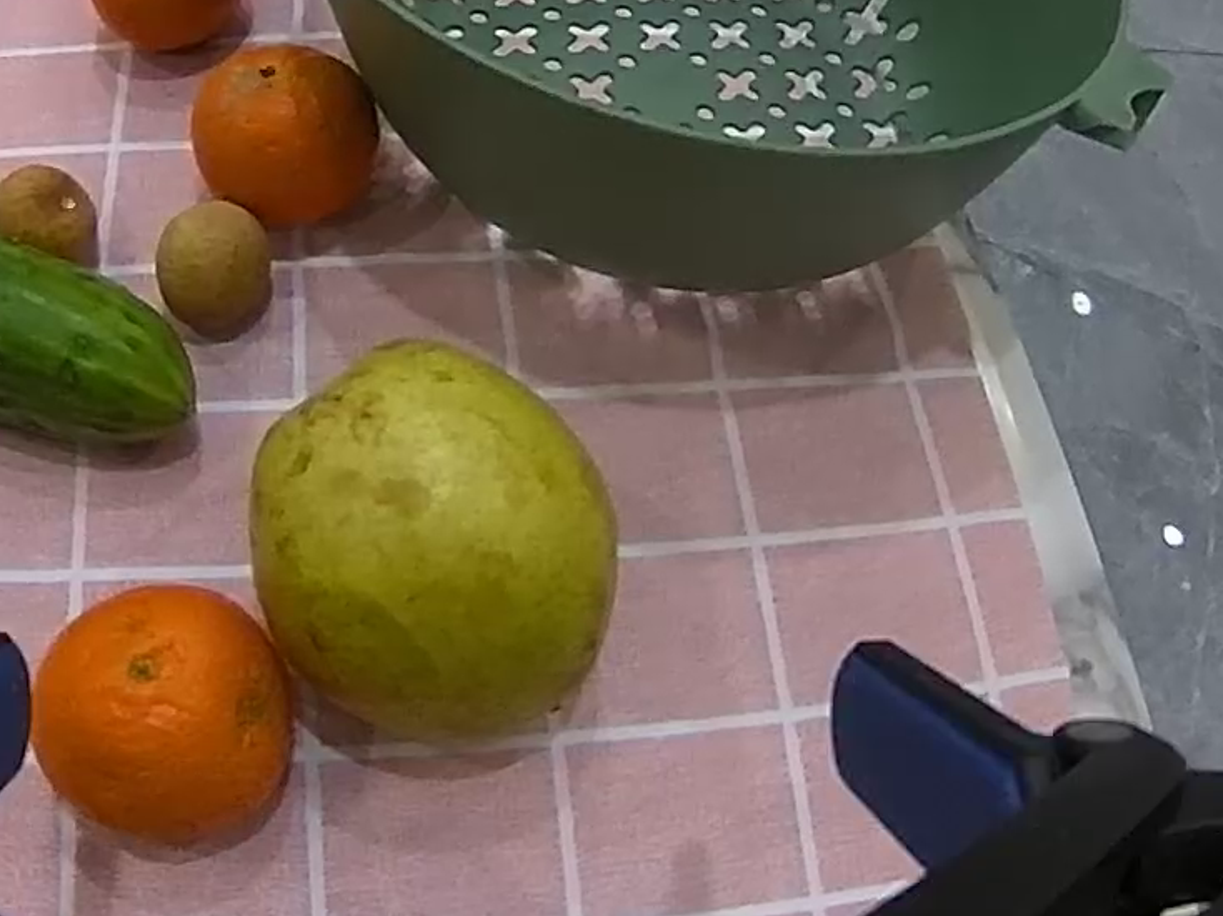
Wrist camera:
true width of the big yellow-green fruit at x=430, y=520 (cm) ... 6.0
